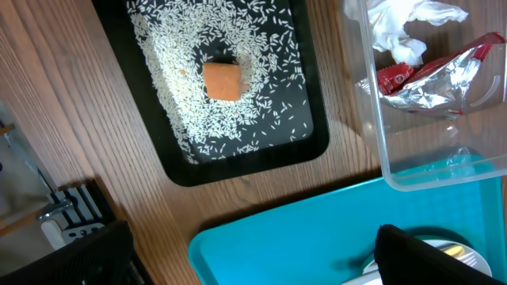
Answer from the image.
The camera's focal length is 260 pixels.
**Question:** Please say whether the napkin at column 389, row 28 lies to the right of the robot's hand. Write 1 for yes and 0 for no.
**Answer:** 1

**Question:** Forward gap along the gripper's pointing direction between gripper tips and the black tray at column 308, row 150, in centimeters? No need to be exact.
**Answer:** About 19cm, forward only.

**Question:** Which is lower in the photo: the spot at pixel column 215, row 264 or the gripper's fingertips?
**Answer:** The spot at pixel column 215, row 264 is lower in the photo.

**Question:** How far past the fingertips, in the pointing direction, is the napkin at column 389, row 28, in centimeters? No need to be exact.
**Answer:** Estimated 17cm.

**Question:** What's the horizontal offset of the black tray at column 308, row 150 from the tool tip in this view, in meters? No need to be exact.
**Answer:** Maybe 0.06m right.

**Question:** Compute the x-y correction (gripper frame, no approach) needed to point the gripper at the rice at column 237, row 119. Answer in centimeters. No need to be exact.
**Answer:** It's 2cm left and 4cm down.

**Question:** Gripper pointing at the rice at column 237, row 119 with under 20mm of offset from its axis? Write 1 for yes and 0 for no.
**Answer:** 0

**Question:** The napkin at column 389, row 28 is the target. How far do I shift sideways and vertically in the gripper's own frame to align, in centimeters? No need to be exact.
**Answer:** The gripper should go 12cm right and 6cm up.

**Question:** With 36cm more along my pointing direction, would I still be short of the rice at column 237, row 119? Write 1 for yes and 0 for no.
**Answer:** 0

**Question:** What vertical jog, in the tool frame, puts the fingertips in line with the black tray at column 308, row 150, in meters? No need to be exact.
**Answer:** Go 0.07m down.

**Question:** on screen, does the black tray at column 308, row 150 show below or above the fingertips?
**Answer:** In the photo, the black tray at column 308, row 150 is above the fingertips.

